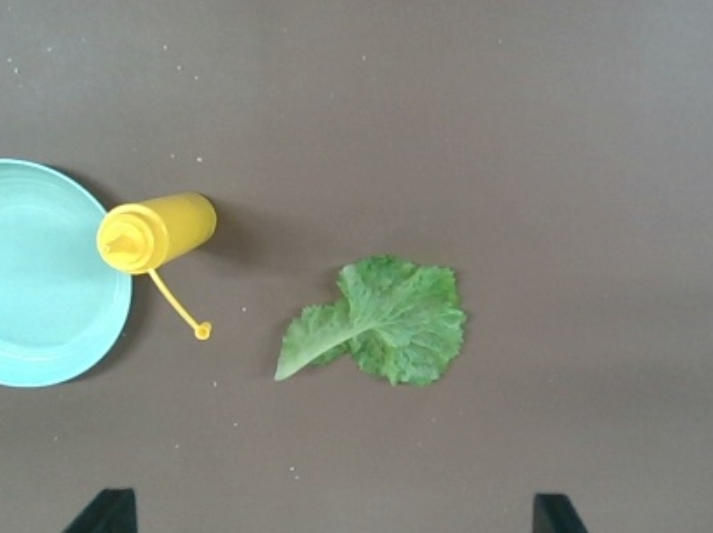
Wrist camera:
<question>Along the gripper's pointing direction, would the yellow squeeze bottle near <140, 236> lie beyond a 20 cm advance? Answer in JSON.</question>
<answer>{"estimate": true}</answer>
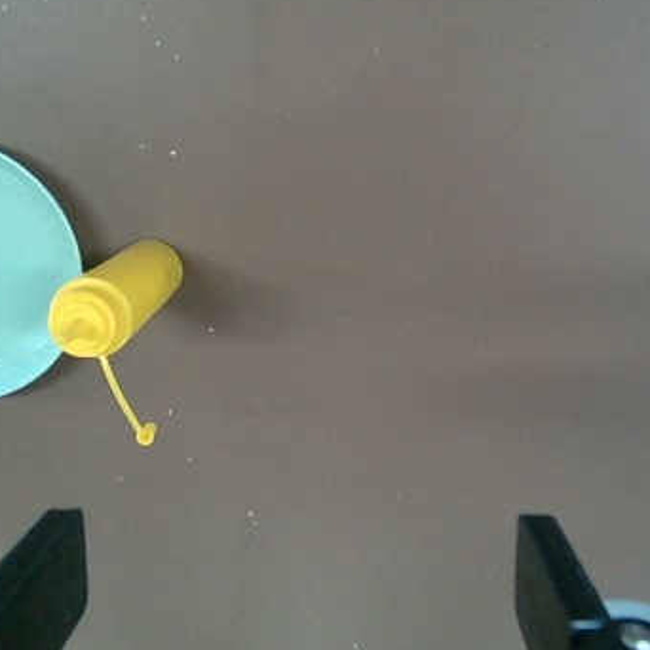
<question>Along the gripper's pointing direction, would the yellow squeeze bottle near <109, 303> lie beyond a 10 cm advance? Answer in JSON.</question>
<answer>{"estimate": true}</answer>
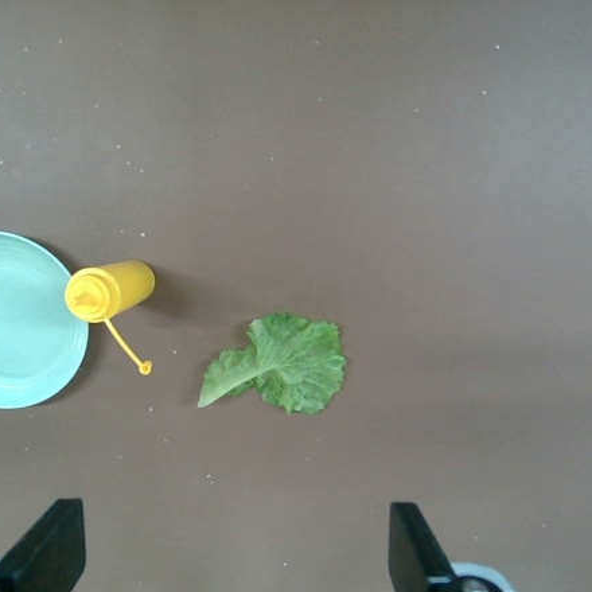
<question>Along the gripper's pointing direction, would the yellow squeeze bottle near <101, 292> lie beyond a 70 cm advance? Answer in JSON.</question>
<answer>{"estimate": false}</answer>
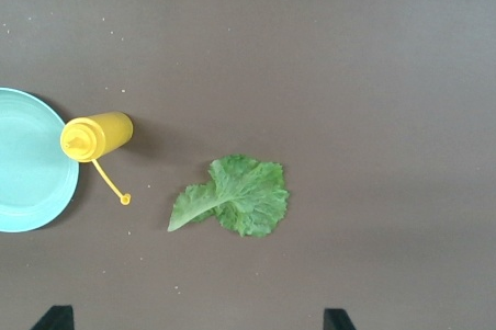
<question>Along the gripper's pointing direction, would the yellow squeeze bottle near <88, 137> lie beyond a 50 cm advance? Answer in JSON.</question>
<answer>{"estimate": false}</answer>
